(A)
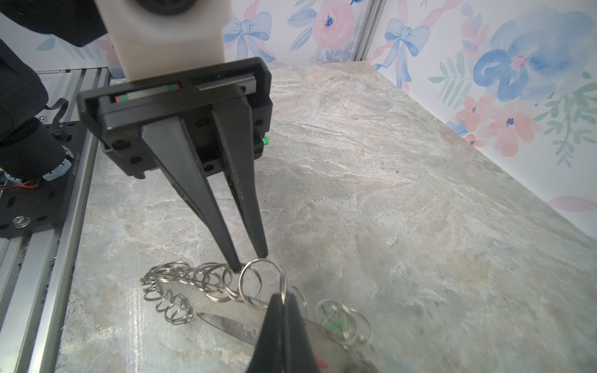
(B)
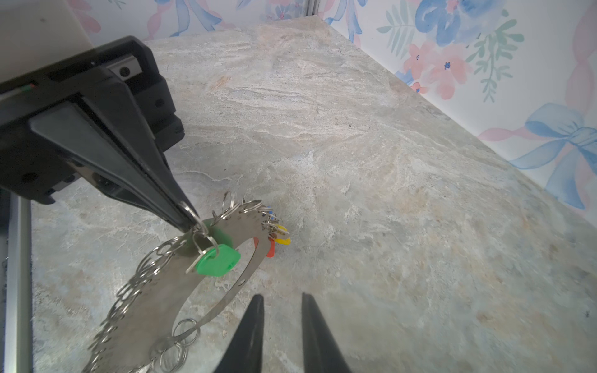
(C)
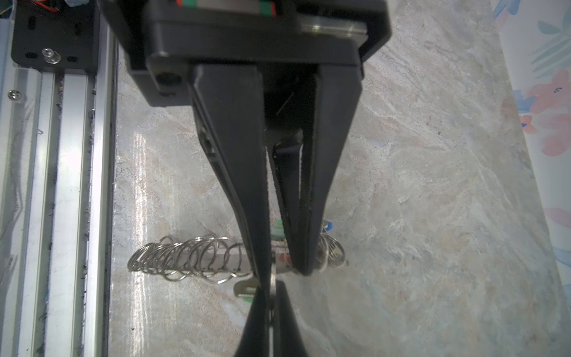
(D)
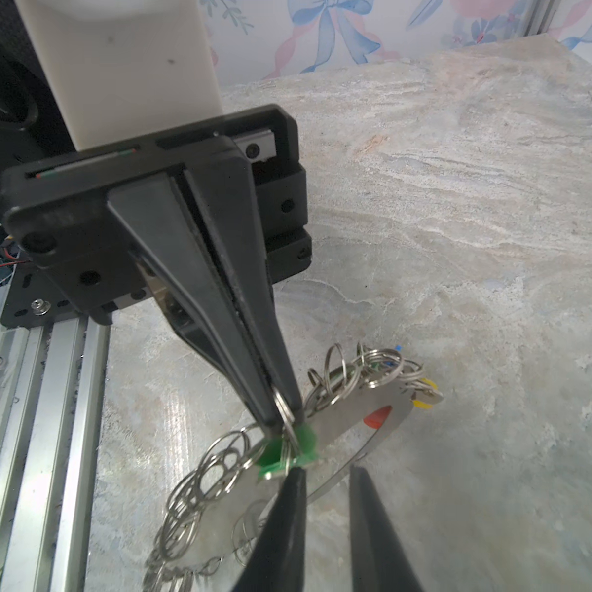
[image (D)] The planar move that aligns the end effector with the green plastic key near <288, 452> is 0.4 inches left and 0.3 inches up.
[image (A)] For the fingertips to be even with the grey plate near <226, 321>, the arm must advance 2.8 inches.
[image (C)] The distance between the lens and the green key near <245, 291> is 4.2 inches.
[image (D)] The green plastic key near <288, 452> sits 3.7 inches from the camera.
